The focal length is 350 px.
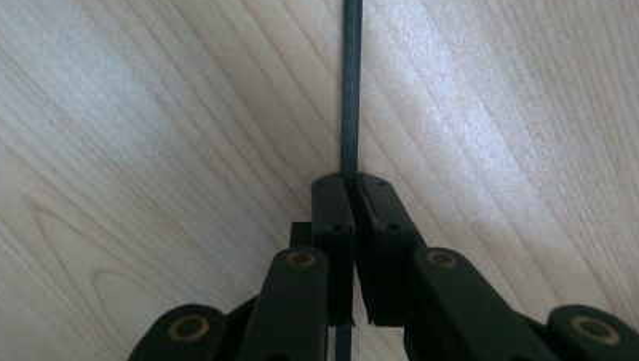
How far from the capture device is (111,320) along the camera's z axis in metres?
0.12

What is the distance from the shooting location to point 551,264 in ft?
0.37

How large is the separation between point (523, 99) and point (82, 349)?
0.561 feet

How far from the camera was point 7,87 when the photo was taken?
99mm

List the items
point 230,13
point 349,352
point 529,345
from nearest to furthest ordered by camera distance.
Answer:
point 529,345
point 230,13
point 349,352

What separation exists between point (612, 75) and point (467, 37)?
43mm

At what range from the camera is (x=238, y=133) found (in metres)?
0.10

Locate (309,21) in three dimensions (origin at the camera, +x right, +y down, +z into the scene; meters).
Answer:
(-0.003, -0.043, 0.094)

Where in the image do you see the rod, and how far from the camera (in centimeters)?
(350, 80), 9.7 centimeters

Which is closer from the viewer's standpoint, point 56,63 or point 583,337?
point 583,337

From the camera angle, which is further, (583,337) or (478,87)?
(478,87)

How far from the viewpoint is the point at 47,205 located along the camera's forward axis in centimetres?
11.0

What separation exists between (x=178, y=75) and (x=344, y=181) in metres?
0.06

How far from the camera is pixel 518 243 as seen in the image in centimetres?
11.1

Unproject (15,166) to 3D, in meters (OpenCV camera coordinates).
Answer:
(-0.095, -0.004, 0.106)

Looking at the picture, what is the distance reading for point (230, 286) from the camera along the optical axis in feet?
0.39

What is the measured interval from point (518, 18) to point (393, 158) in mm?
49

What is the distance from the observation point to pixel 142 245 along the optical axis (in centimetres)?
11.3
